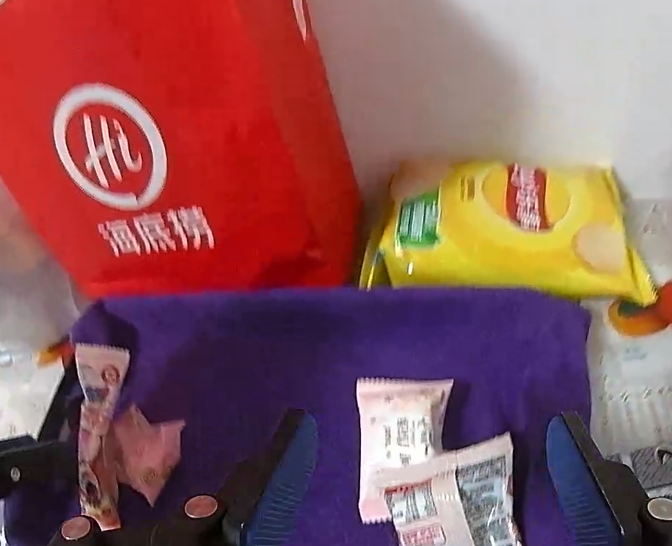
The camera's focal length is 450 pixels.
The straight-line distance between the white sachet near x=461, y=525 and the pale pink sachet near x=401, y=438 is 5.6 centimetres.
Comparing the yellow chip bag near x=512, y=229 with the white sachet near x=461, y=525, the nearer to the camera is the white sachet.
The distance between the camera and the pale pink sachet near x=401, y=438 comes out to 21.2 centimetres.
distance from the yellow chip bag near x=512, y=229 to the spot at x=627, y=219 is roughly 12.8 centimetres
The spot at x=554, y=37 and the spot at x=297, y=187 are 19.6 centimetres apart.
